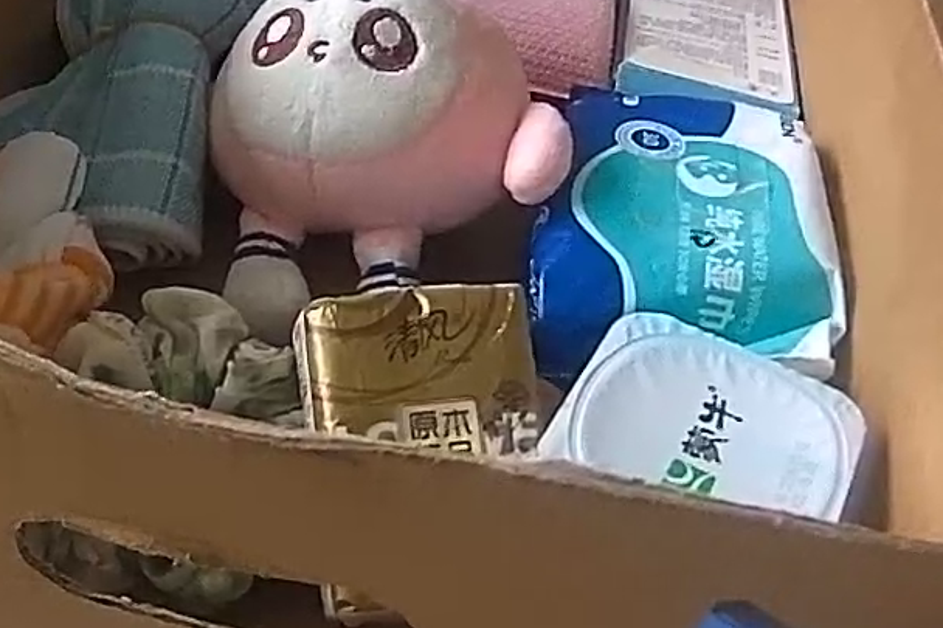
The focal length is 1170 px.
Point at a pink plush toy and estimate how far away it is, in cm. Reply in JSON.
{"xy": [374, 107], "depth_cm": 31.6}
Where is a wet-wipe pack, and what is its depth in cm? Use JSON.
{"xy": [694, 205], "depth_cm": 31.4}
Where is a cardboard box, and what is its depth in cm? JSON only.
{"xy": [512, 611], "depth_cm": 19.5}
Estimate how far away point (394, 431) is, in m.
0.262
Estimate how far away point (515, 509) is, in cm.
17.3
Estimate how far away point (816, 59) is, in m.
0.385
